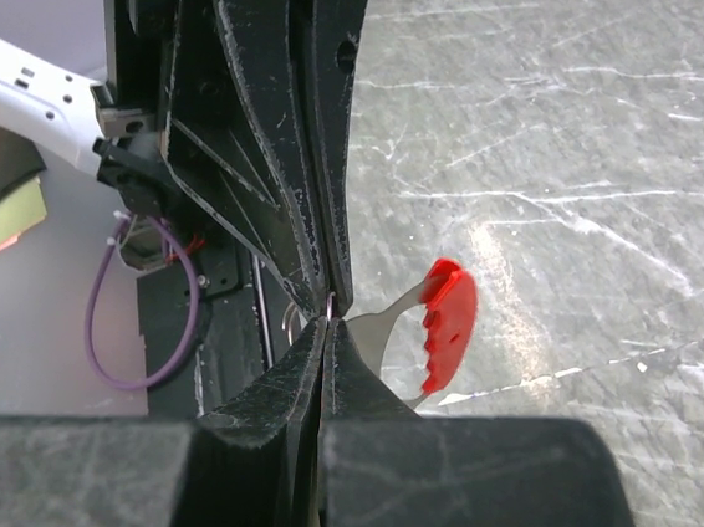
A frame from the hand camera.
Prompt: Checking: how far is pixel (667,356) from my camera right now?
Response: 0.361 m

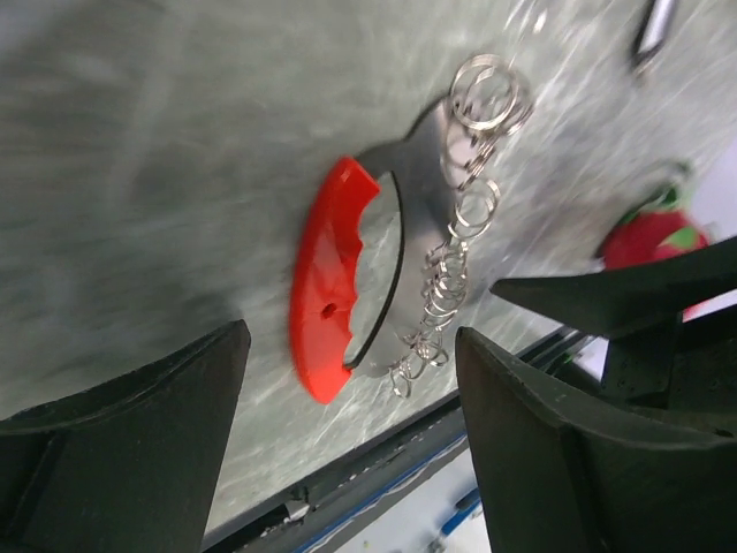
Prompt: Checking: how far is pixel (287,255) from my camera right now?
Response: 0.152 m

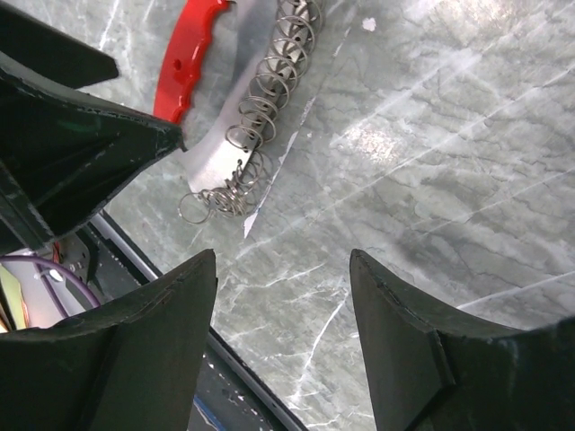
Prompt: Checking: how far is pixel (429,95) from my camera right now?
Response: 0.157 m

